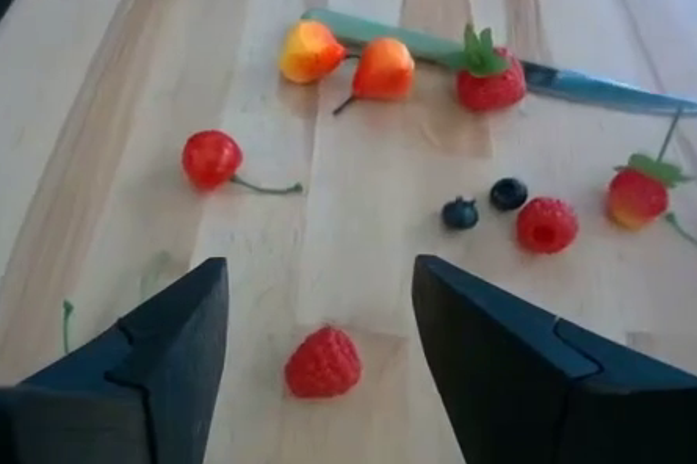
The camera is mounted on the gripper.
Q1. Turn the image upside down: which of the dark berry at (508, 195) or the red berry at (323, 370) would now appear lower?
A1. The dark berry.

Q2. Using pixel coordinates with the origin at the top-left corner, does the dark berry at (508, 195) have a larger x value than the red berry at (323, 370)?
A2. Yes.

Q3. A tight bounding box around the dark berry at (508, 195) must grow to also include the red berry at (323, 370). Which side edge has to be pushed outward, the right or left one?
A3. Left.

